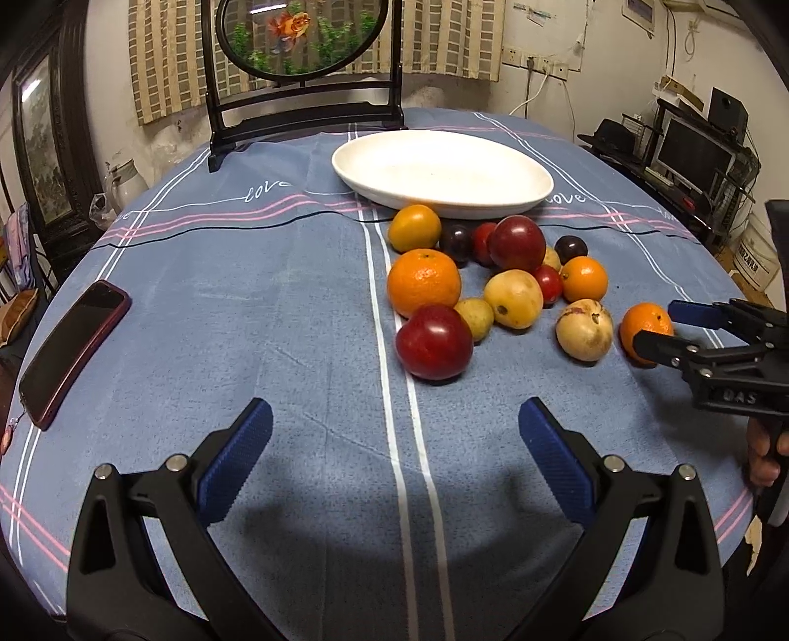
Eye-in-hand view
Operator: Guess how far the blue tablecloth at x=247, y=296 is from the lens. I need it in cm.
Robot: 19.9
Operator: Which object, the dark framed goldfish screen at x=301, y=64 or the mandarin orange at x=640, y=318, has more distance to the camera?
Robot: dark framed goldfish screen
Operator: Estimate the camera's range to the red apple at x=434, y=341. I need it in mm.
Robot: 141
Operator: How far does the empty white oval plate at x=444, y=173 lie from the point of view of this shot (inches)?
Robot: 13.4
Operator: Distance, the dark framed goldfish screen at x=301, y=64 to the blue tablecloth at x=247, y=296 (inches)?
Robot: 18.2
